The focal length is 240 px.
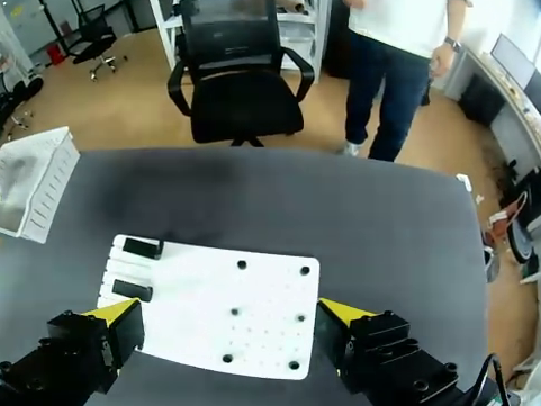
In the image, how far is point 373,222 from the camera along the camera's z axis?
1.129 feet

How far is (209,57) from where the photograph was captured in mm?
1013

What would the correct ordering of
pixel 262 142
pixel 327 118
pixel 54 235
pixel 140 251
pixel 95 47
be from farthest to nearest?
pixel 95 47, pixel 327 118, pixel 262 142, pixel 54 235, pixel 140 251

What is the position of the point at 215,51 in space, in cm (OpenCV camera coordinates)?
(-24.2, -76.1, 98.6)

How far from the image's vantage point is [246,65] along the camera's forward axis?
3.598 ft

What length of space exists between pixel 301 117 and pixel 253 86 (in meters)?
0.299

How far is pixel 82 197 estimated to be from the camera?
13.47 inches

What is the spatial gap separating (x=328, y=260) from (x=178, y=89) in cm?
83.5

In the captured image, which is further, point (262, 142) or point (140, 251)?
point (262, 142)

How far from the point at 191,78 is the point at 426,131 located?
1754 millimetres

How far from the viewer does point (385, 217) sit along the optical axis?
0.349 m

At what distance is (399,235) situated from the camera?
33.6 centimetres

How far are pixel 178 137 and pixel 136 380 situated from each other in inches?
57.45

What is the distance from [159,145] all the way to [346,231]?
140.7cm

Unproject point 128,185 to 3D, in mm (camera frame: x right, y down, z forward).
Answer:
(-242, -35, 358)

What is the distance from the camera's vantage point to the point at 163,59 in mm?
2019

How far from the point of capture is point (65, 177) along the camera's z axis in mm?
349

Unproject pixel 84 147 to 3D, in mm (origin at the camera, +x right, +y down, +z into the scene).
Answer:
(-1415, -469, 1407)

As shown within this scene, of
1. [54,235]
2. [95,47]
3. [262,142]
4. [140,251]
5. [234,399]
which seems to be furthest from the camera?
[95,47]

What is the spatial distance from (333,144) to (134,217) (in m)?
1.314

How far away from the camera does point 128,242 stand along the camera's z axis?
0.909 feet

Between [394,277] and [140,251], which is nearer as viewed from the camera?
[140,251]

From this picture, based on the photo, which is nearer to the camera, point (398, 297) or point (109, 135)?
point (398, 297)
